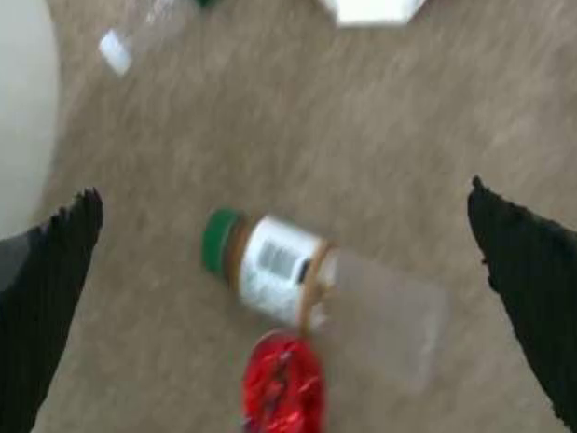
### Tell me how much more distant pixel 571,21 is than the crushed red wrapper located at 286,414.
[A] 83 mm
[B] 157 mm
[A]

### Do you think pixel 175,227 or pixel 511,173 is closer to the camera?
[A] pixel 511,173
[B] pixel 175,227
[A]

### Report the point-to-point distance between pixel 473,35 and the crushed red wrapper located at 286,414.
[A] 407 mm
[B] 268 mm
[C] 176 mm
[B]

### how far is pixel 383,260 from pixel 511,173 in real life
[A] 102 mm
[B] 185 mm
[A]

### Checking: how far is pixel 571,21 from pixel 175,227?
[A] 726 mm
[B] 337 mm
[B]

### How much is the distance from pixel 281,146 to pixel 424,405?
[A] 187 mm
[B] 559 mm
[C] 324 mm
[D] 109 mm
[A]

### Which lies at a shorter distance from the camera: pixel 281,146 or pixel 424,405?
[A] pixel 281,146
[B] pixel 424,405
[B]

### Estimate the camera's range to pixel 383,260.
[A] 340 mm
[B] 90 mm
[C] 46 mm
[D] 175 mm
[A]

